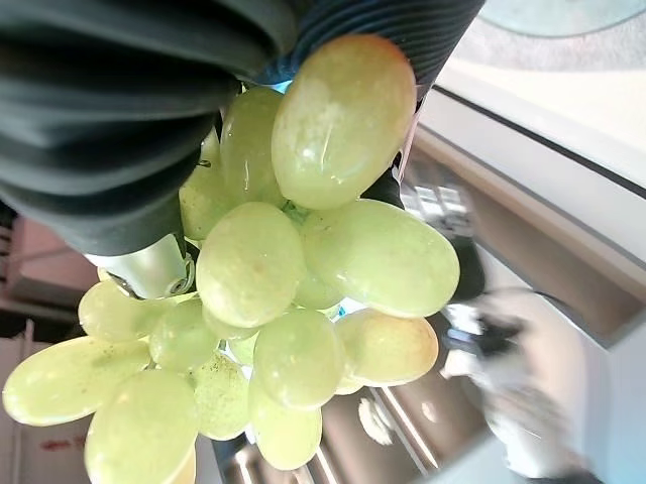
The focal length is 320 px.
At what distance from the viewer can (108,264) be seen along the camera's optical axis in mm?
72

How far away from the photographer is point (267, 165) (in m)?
0.085

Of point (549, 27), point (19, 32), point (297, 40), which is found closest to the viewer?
point (19, 32)

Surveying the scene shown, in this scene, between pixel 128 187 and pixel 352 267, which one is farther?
pixel 352 267

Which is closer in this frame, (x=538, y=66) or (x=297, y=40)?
(x=297, y=40)

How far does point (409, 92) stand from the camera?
60 mm

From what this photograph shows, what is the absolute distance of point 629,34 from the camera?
0.794 meters

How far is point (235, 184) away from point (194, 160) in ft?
0.079

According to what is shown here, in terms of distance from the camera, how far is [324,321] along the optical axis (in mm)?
90

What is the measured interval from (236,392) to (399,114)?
9.4cm

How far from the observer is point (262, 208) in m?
0.076

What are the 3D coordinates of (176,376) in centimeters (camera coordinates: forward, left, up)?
(9.4, 3.8, -3.4)

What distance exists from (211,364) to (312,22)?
0.310 feet

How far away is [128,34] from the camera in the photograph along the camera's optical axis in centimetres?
3.7

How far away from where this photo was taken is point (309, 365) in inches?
3.24

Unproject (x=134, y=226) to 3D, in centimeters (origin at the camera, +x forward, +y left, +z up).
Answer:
(6.3, 3.4, 0.6)

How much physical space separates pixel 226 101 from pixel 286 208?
0.033 m

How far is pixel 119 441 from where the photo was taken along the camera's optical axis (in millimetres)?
79

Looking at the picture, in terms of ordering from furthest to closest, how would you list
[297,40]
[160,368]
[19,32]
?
[160,368], [297,40], [19,32]

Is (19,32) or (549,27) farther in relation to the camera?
(549,27)

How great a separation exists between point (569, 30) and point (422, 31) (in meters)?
1.283

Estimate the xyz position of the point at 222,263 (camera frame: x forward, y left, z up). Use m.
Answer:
(0.070, 0.019, -0.001)

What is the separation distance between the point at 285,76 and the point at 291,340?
65mm
